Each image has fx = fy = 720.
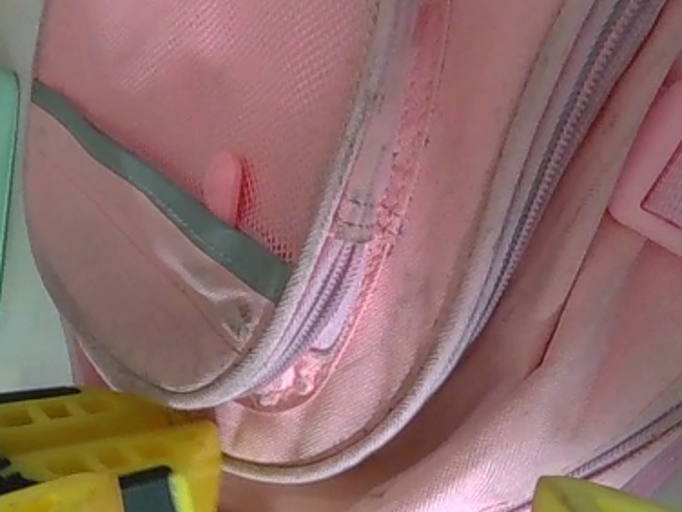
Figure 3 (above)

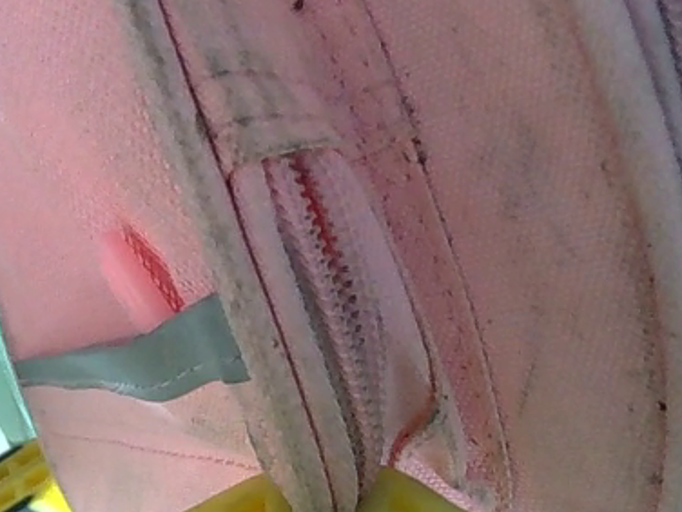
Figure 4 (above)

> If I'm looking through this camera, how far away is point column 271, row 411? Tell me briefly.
The depth of point column 271, row 411 is 72 millimetres.
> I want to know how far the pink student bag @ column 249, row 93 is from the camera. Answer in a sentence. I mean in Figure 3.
From where the picture was taken, the pink student bag @ column 249, row 93 is about 184 millimetres away.
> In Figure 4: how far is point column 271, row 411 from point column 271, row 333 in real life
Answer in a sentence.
Measured in 3D, the distance from point column 271, row 333 to point column 271, row 411 is 8 millimetres.
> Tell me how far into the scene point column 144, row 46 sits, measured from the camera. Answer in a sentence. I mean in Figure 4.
Looking through the camera, point column 144, row 46 is about 68 millimetres away.
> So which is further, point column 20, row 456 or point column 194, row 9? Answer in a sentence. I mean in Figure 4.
Measured from the camera, the farther of point column 20, row 456 and point column 194, row 9 is point column 20, row 456.
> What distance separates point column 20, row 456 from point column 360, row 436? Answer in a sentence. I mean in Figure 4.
The distance separating point column 20, row 456 and point column 360, row 436 is roughly 238 millimetres.
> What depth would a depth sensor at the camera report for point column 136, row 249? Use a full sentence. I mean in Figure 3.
The distance from the camera to point column 136, row 249 comes out to 217 millimetres.
